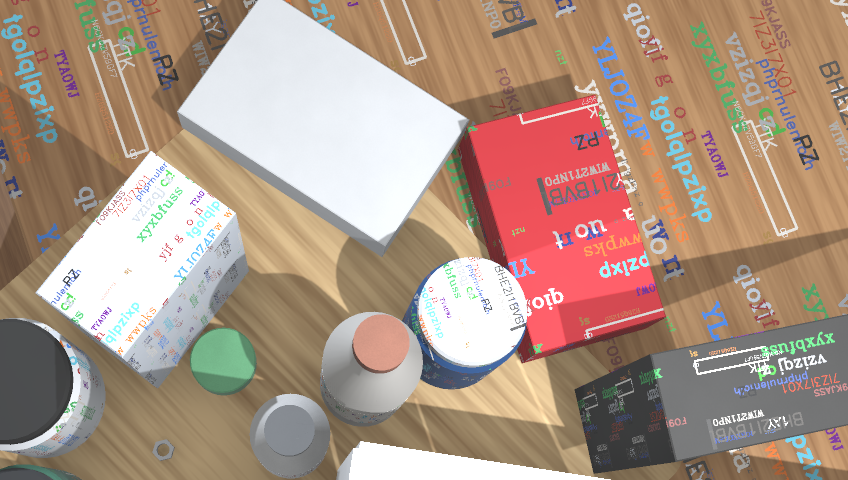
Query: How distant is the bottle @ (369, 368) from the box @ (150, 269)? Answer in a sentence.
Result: Taking depth into account, the box @ (150, 269) and the bottle @ (369, 368) are 140 mm apart.
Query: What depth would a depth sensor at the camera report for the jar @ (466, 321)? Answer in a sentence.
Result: Along the camera's viewing axis, the jar @ (466, 321) is 828 mm out.
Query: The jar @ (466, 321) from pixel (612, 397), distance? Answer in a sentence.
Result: Measured in 3D, the distance from the jar @ (466, 321) to pixel (612, 397) is 108 mm.
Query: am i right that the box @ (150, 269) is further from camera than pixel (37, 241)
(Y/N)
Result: N
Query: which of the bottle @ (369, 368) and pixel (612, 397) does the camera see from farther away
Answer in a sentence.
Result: Out of the bottle @ (369, 368) and pixel (612, 397), the one further from the camera is pixel (612, 397).
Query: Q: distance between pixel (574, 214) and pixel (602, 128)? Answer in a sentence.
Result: Pixel (602, 128) lies at a distance from pixel (574, 214) of about 64 mm.
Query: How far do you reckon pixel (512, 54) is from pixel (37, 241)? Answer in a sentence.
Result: The real-world distance between pixel (512, 54) and pixel (37, 241) is approximately 366 mm.
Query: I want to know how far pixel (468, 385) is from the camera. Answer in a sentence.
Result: Seen from the camera, pixel (468, 385) lies at a depth of 938 mm.
